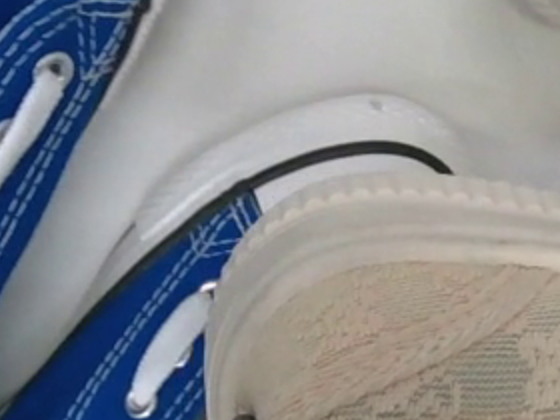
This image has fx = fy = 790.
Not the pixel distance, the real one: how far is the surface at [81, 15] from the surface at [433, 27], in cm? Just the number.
10.7

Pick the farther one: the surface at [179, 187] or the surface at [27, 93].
surface at [179, 187]

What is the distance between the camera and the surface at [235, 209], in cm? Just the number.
21.1

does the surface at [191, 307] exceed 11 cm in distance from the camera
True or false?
True.

